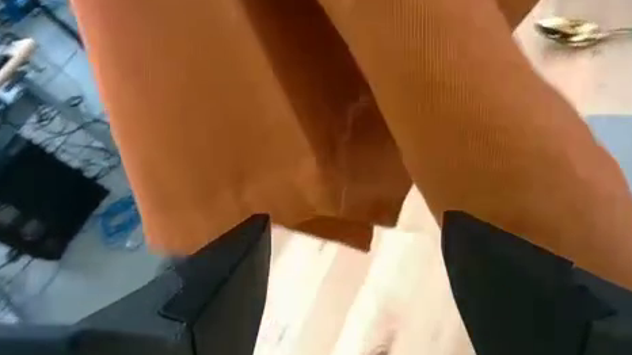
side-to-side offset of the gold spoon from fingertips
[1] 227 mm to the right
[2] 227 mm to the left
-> [1]
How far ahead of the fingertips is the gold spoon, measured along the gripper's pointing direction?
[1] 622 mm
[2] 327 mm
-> [2]
